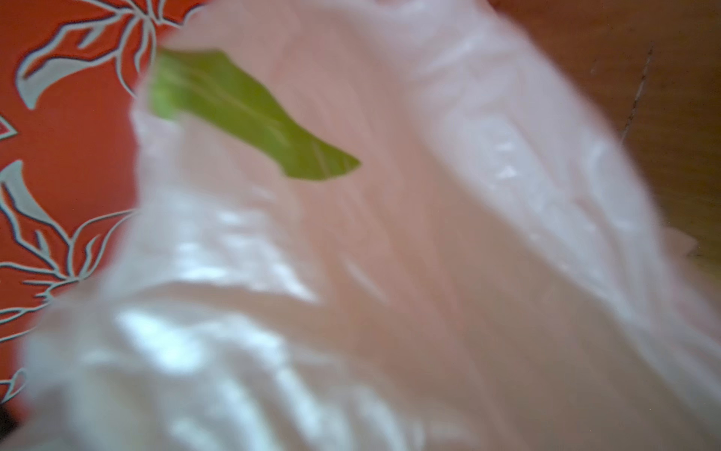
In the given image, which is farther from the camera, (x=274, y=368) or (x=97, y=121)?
(x=97, y=121)

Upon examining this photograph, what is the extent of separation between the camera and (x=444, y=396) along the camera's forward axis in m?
0.15

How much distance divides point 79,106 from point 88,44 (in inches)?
3.38

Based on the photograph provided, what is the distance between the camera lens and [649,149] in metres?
0.16

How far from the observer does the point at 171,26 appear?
0.42 m

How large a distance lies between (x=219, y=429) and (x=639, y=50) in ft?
0.97

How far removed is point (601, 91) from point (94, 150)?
64.4cm

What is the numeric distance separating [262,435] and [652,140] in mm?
283

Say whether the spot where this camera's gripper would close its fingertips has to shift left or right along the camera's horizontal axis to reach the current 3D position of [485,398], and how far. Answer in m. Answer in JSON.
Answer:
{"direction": "right", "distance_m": 0.083}

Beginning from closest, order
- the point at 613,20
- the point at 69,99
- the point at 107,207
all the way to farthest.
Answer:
the point at 613,20, the point at 69,99, the point at 107,207

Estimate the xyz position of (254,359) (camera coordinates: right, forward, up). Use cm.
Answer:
(-5.8, 14.8, -7.6)

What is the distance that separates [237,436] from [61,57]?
0.54 metres

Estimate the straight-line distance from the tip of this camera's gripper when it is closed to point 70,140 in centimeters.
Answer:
55.3

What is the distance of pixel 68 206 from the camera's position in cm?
41.4

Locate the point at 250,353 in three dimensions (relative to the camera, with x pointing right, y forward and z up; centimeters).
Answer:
(-6.1, 15.0, -7.4)

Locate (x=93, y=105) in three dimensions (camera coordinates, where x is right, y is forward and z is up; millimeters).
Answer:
(-407, 394, 168)

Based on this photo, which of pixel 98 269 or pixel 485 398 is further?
pixel 98 269

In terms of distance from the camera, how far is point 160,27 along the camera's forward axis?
0.42 meters

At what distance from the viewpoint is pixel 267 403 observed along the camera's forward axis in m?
0.14

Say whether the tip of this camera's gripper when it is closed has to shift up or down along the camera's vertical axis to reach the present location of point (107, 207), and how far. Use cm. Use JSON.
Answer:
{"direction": "up", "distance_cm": 7.1}

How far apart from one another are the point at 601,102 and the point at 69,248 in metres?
0.72

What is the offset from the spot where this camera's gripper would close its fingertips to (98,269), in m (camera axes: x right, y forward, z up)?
(-0.471, 0.369, -0.035)

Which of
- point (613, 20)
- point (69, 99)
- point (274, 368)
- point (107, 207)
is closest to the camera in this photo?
point (274, 368)

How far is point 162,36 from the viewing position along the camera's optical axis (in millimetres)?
422

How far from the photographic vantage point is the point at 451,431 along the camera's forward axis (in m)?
0.14

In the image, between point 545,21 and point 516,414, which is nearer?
point 516,414

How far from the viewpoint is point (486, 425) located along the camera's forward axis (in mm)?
63
